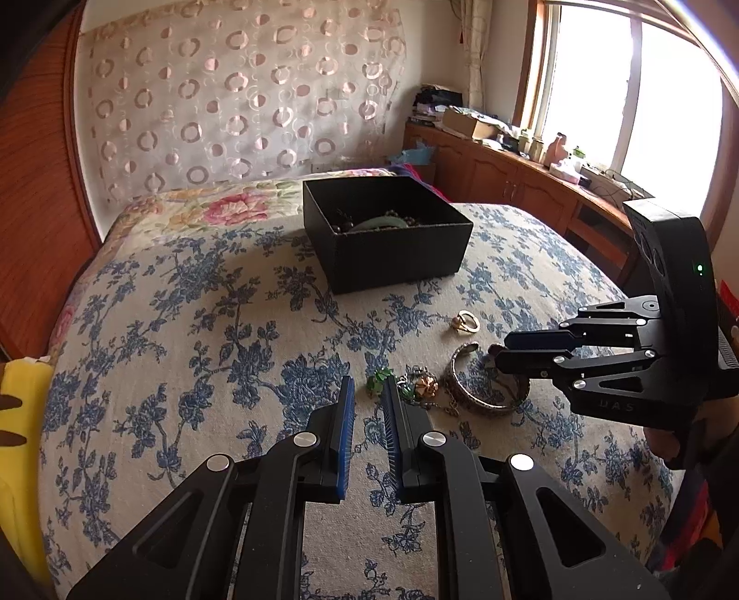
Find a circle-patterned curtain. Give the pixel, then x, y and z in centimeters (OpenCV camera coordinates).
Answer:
(240, 96), at (-83.6, -142.1, 130.7)

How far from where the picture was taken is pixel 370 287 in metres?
0.239

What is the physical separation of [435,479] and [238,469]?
5.6 cm

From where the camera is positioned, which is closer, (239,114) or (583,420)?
(583,420)

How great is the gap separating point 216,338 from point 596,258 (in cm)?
166.5

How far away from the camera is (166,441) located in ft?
0.418

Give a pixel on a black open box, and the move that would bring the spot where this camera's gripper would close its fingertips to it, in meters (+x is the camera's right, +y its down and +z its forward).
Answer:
(393, 258), offset (0.020, -0.080, 0.095)

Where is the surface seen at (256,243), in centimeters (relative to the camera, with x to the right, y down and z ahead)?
(-12.1, -7.7, 28.3)

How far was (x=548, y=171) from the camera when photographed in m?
1.147

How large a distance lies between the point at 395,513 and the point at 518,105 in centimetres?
222.0

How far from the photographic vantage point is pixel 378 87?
5.218 ft

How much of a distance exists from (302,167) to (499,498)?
2204mm

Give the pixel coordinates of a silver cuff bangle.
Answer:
[484, 383]

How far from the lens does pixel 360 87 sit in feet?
5.115

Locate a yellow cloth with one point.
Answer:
(21, 443)

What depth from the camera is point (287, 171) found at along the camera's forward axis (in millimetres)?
1848

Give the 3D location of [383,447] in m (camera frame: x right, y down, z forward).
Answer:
(0.008, 0.075, 0.147)

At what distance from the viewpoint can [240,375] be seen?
6.69 inches

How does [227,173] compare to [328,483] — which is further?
[227,173]

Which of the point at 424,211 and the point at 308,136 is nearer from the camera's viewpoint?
the point at 424,211

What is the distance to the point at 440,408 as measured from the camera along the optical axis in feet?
0.549

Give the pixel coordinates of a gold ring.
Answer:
[465, 322]

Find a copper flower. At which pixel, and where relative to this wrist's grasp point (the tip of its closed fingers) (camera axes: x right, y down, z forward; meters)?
(420, 387), offset (0.033, 0.011, 0.043)
